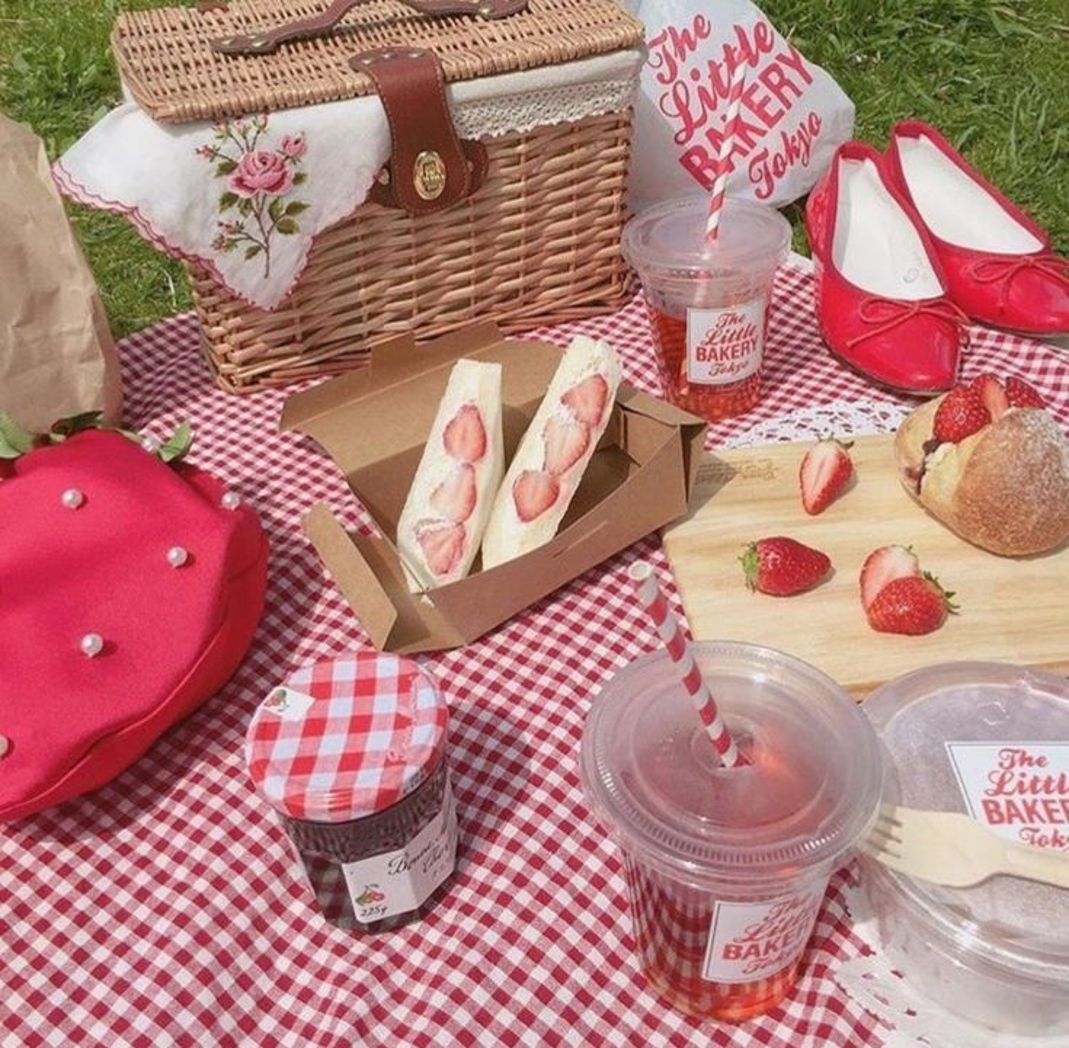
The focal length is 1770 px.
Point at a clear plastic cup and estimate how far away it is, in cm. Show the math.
Location: (729, 820)
Opposite edges: (720, 1018), (735, 646)
Size in pixels = sqrt((735 - 720)^2 + (1018 - 646)^2) = 372 px
Physical size ≈ 13.2 cm
Depth = focal length * physical size / size in pixels = 1770 * 13.2 / 372 = 62.8 cm
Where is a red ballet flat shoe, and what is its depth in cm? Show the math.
Location: (879, 279)
Opposite edges: (835, 154), (922, 393)
Size in pixels = sqrt((922 - 835)^2 + (393 - 154)^2) = 254 px
Physical size ≈ 14.3 cm
Depth = focal length * physical size / size in pixels = 1770 * 14.3 / 254 = 99.6 cm
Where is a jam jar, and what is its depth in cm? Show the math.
Location: (359, 785)
Opposite edges: (330, 660), (391, 928)
Size in pixels = sqrt((391 - 330)^2 + (928 - 660)^2) = 275 px
Physical size ≈ 10.1 cm
Depth = focal length * physical size / size in pixels = 1770 * 10.1 / 275 = 65.0 cm
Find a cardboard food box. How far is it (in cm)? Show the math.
Location: (391, 457)
Opposite edges: (313, 506), (697, 465)
Size in pixels = sqrt((697 - 313)^2 + (506 - 465)^2) = 386 px
Physical size ≈ 18.5 cm
Depth = focal length * physical size / size in pixels = 1770 * 18.5 / 386 = 84.8 cm
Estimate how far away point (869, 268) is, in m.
1.025
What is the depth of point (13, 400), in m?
0.876
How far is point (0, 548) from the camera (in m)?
0.726
